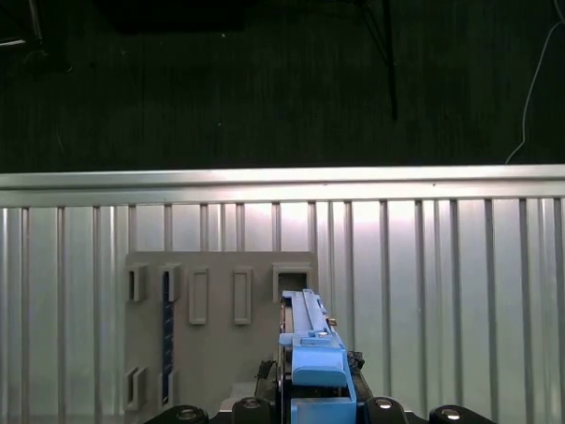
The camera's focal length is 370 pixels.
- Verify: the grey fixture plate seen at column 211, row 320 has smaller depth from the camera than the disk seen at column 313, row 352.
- no
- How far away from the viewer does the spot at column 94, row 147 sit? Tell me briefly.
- Roughly 124.1 centimeters.
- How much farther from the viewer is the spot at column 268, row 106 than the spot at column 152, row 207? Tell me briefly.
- It's 84.4 centimeters deeper.
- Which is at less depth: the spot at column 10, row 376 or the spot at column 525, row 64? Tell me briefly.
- The spot at column 10, row 376 is closer to the camera.
